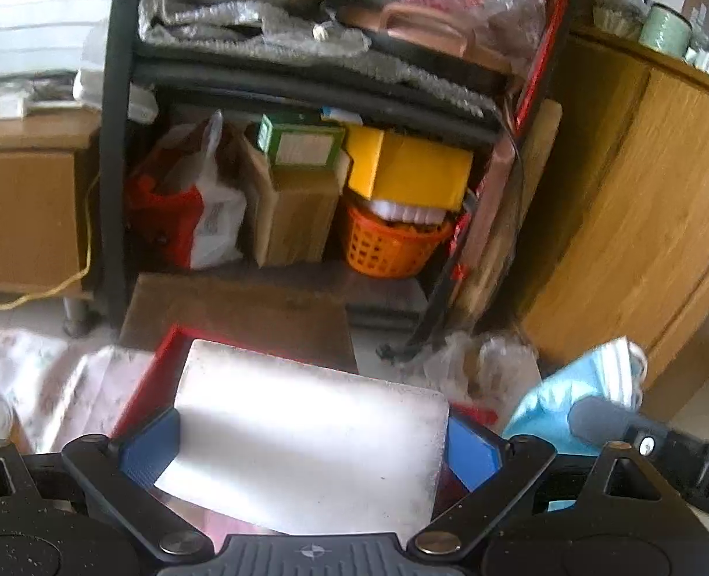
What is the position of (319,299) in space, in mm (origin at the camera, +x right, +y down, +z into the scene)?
(-45, 14, 572)

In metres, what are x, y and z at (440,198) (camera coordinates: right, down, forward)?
(0.150, -0.154, 0.731)

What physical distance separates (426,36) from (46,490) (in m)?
0.571

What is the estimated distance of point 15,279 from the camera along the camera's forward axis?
1.785 feet

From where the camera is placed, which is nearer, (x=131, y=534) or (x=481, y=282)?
(x=131, y=534)

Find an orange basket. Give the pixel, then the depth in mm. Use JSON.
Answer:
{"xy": [387, 248], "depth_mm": 804}

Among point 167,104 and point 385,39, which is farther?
point 167,104

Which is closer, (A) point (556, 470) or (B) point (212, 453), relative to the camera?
(A) point (556, 470)

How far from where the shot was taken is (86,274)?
0.585m

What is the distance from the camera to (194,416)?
0.405 feet

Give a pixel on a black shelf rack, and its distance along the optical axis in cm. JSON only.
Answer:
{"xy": [313, 84], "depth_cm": 50.8}

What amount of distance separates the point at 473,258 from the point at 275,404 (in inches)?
23.48

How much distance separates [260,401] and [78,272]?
23.51 inches

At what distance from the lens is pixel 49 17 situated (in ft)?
1.823

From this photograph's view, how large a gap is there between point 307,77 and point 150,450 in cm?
50.7

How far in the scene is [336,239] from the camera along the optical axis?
2.793 feet

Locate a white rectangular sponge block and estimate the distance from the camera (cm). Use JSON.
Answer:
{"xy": [307, 439], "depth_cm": 12.4}

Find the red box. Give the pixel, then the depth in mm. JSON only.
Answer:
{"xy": [150, 380], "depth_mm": 303}

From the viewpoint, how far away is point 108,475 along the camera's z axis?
0.070 metres

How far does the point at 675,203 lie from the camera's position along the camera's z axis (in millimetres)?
544

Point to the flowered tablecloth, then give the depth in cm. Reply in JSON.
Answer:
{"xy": [22, 364], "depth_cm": 32.3}

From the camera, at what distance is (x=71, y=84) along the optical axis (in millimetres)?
548
